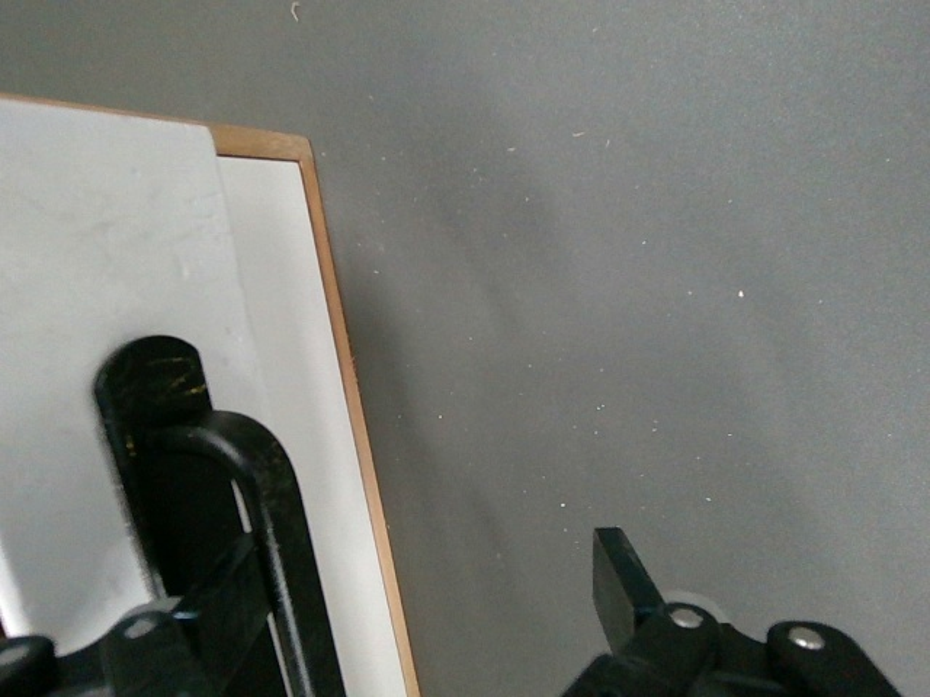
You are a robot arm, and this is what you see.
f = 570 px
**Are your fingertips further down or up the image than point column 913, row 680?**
up

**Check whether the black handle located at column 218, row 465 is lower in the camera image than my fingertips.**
no

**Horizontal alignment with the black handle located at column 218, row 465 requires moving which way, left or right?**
left

